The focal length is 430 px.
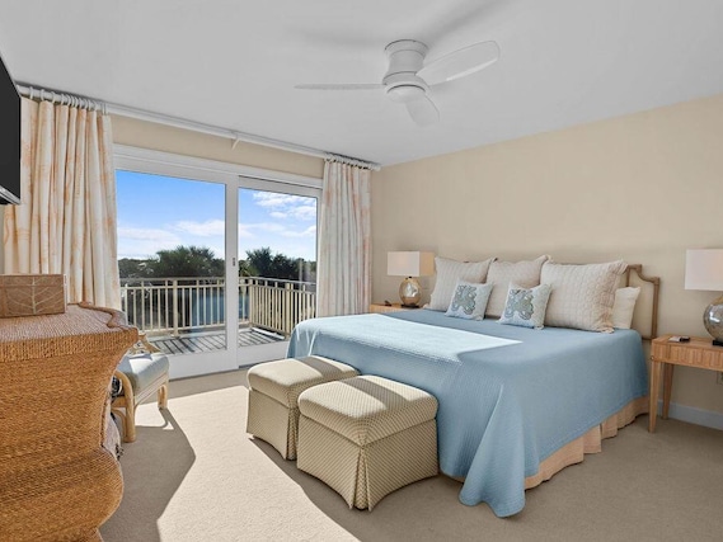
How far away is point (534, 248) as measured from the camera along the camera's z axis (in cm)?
400

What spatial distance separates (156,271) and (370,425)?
9.44ft

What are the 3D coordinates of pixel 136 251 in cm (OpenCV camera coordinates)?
(-200, -17, 384)

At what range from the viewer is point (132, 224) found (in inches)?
151

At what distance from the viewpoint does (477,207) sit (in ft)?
14.6

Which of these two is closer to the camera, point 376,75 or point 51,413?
point 51,413

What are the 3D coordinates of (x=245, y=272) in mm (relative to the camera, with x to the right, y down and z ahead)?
(-1200, 13, 4486)

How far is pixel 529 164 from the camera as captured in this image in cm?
401

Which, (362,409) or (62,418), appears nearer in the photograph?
(62,418)

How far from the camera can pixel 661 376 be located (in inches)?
126

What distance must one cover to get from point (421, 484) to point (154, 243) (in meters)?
3.11

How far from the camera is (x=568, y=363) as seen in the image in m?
2.36

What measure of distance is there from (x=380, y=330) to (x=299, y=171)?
8.13 feet

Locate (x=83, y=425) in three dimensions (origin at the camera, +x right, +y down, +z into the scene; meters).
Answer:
(-0.85, 0.47, 1.32)

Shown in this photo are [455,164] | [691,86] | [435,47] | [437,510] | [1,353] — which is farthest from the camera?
[455,164]

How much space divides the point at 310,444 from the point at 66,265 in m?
2.38

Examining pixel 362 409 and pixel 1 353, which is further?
pixel 362 409

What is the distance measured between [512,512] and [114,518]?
1740 mm

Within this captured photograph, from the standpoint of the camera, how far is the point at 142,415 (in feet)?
10.2

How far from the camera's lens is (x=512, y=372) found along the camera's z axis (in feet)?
6.62

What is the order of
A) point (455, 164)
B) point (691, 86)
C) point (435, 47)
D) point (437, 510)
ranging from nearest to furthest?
1. point (437, 510)
2. point (435, 47)
3. point (691, 86)
4. point (455, 164)

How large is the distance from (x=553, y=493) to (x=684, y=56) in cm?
250

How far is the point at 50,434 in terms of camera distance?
1267 millimetres
